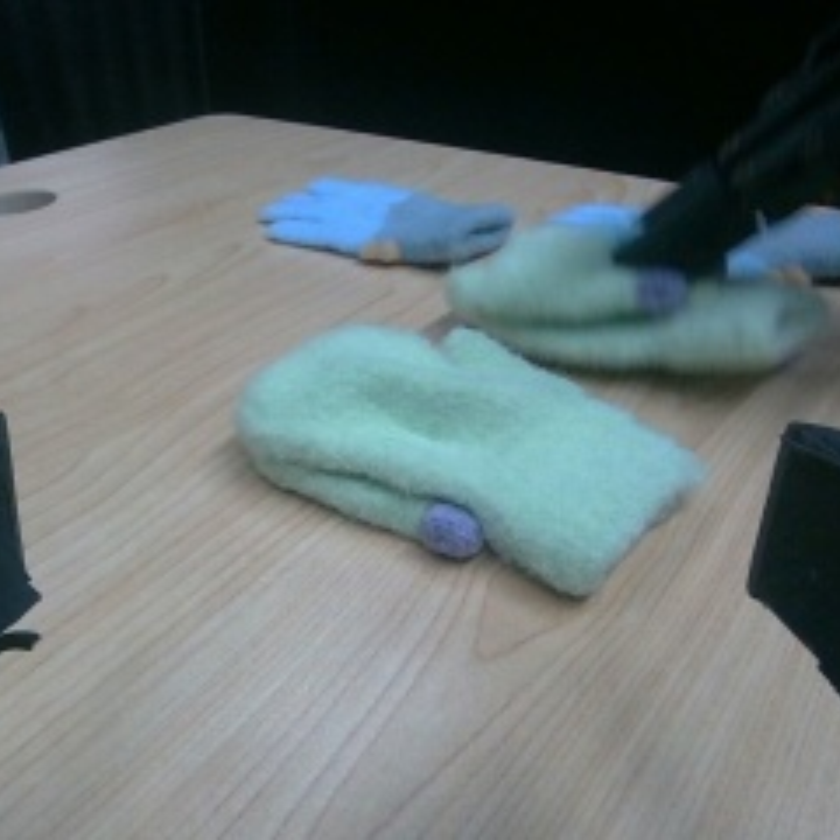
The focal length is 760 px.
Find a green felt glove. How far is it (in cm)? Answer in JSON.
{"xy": [393, 425], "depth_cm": 20.5}
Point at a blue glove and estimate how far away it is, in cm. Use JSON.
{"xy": [379, 222], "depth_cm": 36.9}
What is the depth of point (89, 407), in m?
0.25
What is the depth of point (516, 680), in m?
0.16
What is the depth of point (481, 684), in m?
0.16
